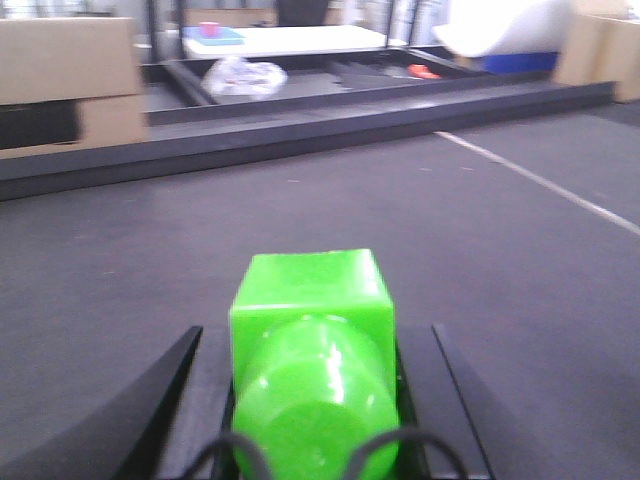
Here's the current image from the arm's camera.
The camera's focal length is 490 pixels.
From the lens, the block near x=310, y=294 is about 107 millimetres away.
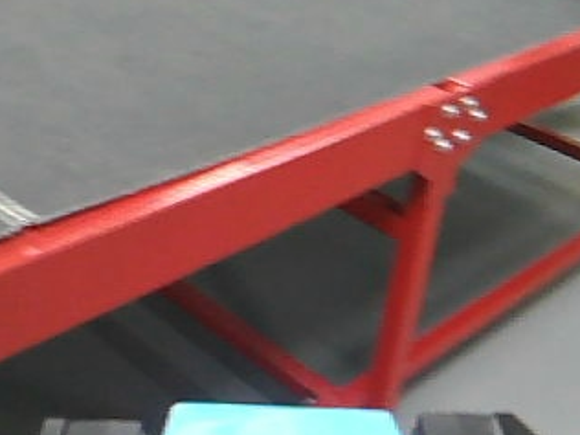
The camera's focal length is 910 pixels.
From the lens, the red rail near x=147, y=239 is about 859 millimetres away.
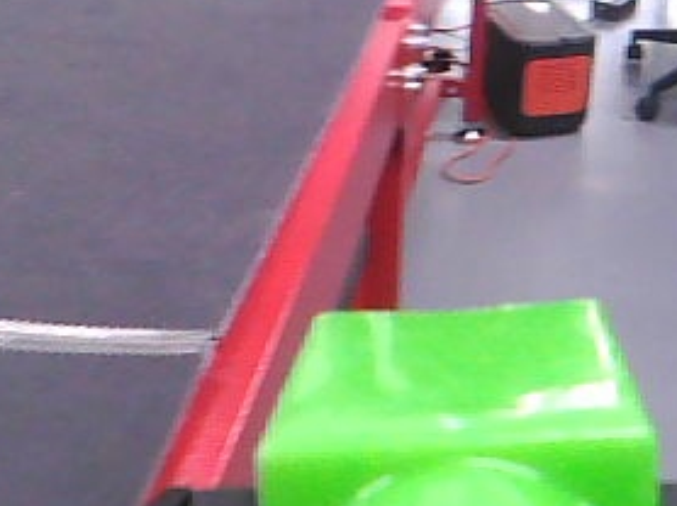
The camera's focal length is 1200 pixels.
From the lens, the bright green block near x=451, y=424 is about 97 millimetres away.
